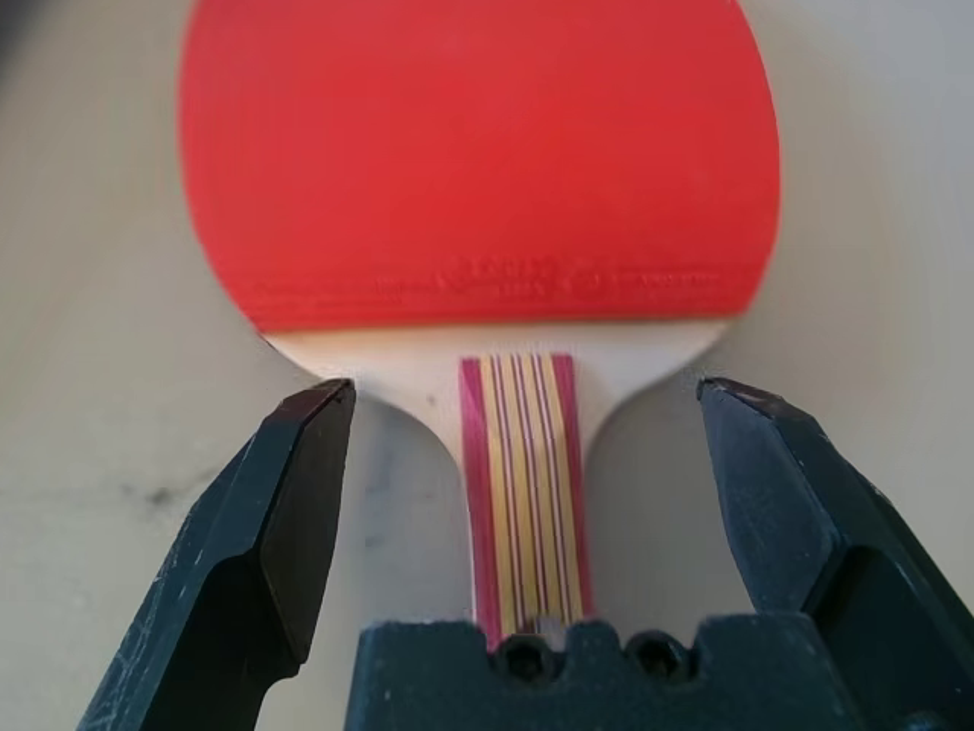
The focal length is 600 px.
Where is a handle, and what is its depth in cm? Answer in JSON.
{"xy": [527, 457], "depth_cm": 11.6}
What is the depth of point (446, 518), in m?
0.138
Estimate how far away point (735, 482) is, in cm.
10.4
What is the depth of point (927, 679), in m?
0.065
